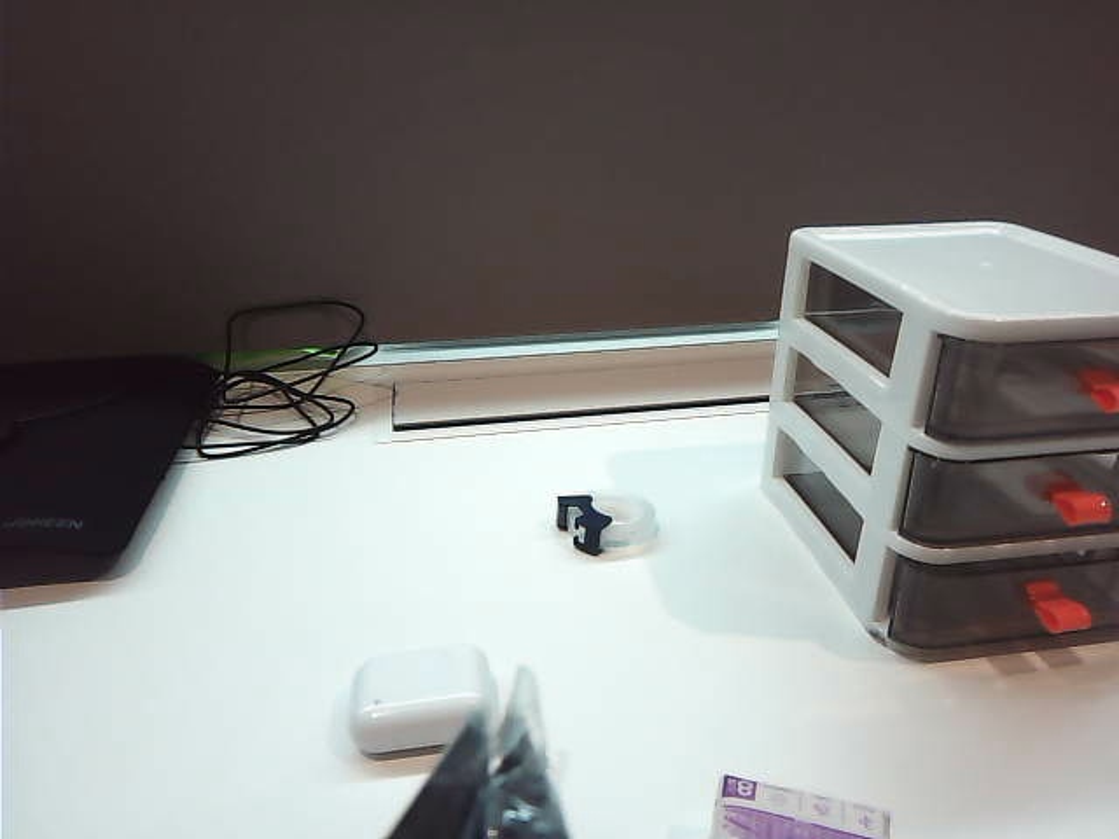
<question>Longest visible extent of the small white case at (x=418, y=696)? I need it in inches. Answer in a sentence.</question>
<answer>The physical length of the small white case at (x=418, y=696) comes to roughly 2.2 inches.</answer>
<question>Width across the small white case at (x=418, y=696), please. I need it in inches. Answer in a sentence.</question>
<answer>Width-wise, the small white case at (x=418, y=696) comes in at 1.5 inches.</answer>
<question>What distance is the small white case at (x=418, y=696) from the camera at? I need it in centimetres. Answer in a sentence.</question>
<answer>Measured from the camera, the small white case at (x=418, y=696) is 30.1 centimetres away.</answer>
